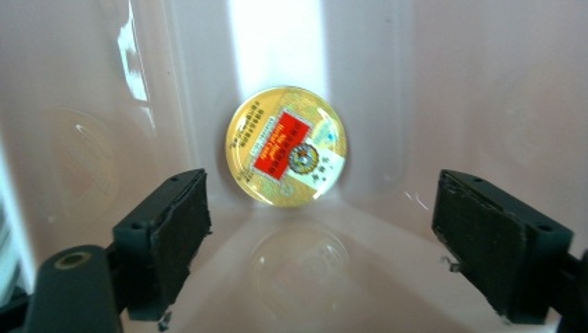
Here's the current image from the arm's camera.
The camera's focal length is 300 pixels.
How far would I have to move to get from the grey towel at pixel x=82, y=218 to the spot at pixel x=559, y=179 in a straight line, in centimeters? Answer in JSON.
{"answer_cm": null}
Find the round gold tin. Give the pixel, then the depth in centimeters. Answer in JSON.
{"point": [287, 146], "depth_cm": 17}
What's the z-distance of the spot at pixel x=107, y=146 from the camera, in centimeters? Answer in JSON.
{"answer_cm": 19}
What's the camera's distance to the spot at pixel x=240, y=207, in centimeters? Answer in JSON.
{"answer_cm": 20}
